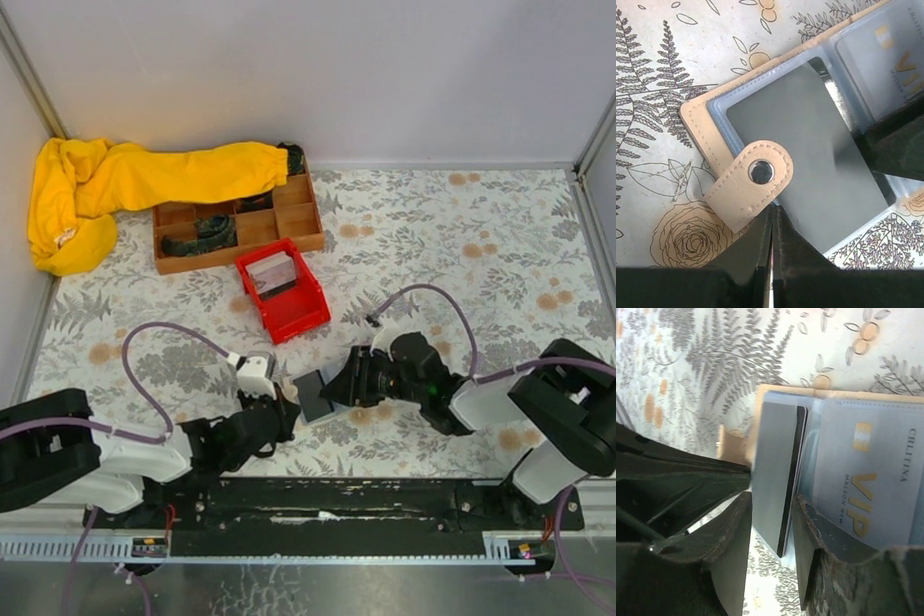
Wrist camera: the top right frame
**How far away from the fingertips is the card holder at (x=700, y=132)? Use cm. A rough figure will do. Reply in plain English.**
5 cm.

